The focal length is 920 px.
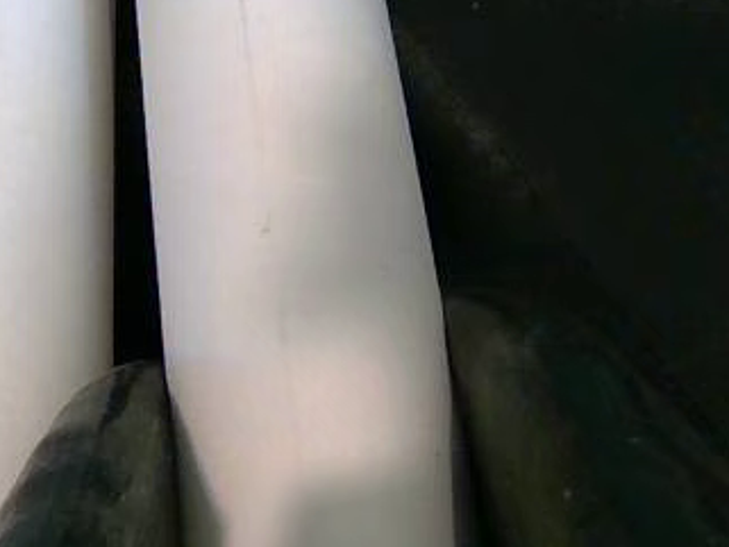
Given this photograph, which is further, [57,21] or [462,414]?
[57,21]

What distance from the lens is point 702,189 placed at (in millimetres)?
106

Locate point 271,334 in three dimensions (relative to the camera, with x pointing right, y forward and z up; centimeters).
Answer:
(-0.9, 8.9, -0.6)

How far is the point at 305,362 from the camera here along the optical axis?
0.284 ft

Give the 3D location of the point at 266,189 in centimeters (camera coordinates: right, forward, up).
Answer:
(-1.0, 9.5, 0.9)

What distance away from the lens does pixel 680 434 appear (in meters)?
0.069

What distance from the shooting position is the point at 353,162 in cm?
9.7

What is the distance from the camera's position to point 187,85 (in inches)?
4.16

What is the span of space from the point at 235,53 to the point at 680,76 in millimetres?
51

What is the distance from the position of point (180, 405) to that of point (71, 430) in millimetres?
15

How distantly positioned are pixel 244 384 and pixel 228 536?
0.014 metres

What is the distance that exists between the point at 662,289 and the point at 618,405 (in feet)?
0.120

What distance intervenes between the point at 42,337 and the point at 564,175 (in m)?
0.063

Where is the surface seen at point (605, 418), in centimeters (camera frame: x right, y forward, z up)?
(1.7, 7.0, -1.0)

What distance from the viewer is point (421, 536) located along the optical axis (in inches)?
3.25

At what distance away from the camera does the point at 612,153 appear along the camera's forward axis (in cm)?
11.0

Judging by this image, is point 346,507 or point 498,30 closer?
point 346,507

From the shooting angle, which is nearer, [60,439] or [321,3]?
[60,439]

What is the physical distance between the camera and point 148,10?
0.116 metres

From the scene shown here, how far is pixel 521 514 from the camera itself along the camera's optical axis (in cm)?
7.3
